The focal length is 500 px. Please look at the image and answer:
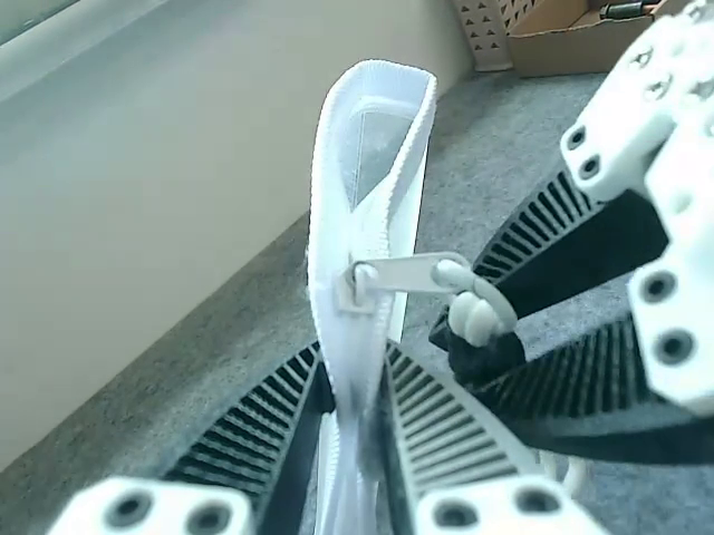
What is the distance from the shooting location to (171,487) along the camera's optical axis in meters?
0.080

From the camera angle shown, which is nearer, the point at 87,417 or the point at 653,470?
the point at 653,470

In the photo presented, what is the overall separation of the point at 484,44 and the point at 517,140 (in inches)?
7.78

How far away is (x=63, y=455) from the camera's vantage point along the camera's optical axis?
1.402ft

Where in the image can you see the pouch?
[369, 167]

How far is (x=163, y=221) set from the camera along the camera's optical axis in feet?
1.557

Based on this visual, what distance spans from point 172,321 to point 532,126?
399mm

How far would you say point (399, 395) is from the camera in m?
0.105

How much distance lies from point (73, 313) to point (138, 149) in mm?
157

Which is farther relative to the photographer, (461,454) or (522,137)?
(522,137)

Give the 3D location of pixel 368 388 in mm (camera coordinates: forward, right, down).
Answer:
(121, 3, 29)

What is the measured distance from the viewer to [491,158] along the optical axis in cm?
46.9

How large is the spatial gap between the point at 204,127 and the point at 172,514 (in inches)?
17.74

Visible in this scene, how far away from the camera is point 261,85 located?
19.62 inches

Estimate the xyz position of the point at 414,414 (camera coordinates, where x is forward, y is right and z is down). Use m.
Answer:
(0.099, 0.011, 0.029)

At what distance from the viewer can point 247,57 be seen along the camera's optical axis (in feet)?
1.584

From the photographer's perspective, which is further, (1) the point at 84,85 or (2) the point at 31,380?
(2) the point at 31,380

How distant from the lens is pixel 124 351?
48.4 cm
